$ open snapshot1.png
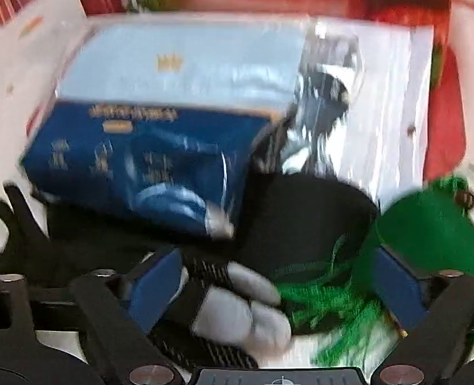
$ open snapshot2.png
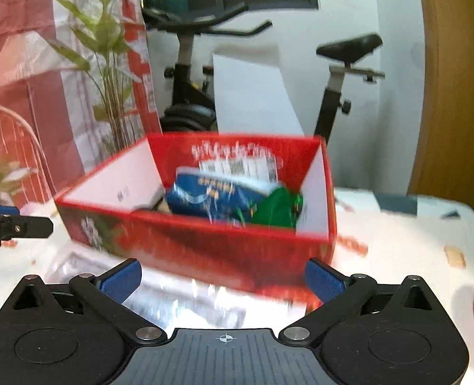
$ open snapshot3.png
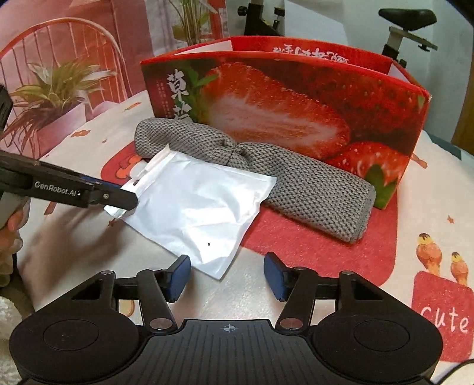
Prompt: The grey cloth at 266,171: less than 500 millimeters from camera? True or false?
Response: true

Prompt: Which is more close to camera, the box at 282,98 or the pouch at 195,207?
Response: the box

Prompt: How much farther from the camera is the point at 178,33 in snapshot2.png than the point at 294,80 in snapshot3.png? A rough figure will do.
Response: 656 millimeters

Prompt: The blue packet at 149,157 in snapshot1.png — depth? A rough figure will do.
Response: 219 millimeters

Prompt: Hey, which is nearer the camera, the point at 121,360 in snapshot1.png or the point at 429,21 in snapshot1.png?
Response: the point at 121,360 in snapshot1.png

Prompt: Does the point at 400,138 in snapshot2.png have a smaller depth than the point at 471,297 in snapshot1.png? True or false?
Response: false

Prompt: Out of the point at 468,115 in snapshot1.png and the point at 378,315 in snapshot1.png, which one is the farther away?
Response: the point at 468,115 in snapshot1.png

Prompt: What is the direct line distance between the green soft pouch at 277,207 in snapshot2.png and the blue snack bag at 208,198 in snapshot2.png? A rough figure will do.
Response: 101 millimeters

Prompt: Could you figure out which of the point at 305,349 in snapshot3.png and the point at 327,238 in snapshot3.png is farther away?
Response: the point at 327,238 in snapshot3.png

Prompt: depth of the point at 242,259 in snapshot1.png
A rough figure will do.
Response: 221 millimeters

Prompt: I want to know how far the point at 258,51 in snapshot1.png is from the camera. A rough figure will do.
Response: 258 millimeters

